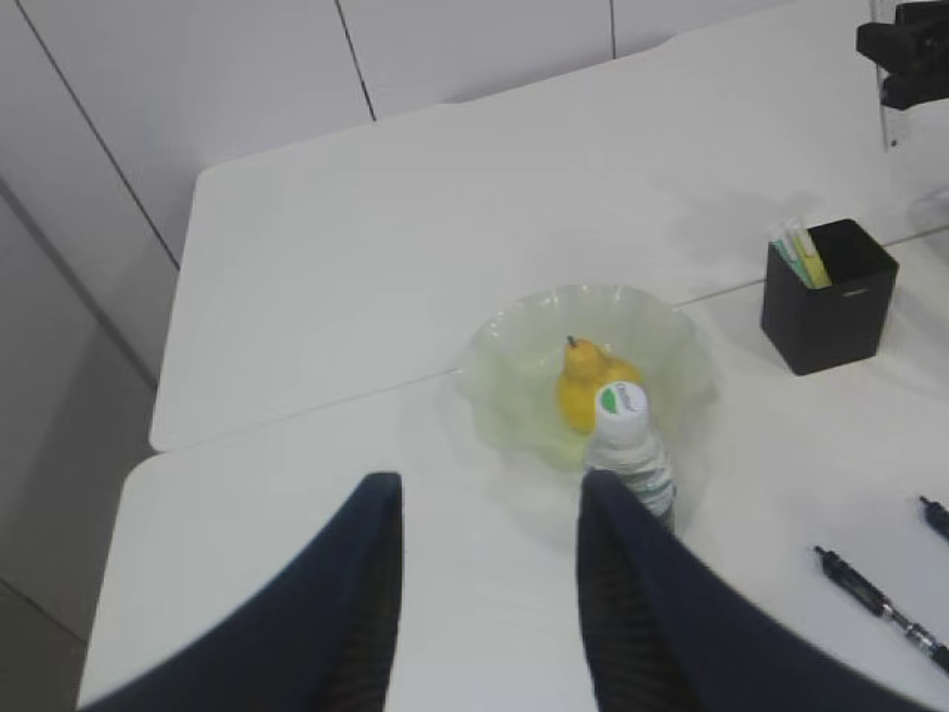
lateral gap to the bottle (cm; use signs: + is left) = -8.7
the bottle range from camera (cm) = 44.3
